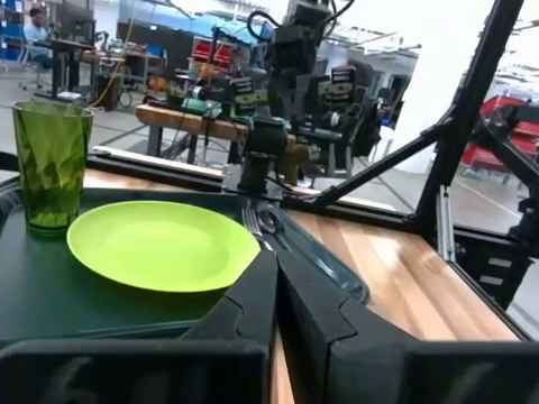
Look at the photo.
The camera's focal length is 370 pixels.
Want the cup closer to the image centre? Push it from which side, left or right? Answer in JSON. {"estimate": "left"}
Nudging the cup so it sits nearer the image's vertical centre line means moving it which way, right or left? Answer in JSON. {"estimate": "right"}
